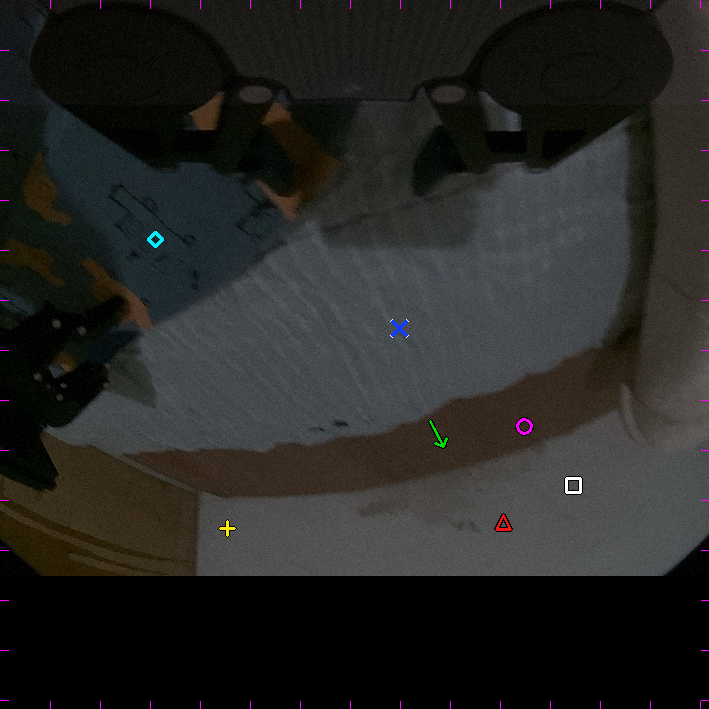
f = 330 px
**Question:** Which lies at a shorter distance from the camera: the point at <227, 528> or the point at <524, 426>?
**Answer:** point at <524, 426>

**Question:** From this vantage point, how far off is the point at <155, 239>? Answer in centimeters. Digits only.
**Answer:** 20.6

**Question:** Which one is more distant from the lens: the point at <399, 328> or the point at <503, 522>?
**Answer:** point at <503, 522>

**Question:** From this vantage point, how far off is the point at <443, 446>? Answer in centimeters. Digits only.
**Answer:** 70.6

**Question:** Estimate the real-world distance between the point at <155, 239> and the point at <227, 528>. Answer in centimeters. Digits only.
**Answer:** 140.8

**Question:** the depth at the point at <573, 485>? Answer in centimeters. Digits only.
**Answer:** 73.6

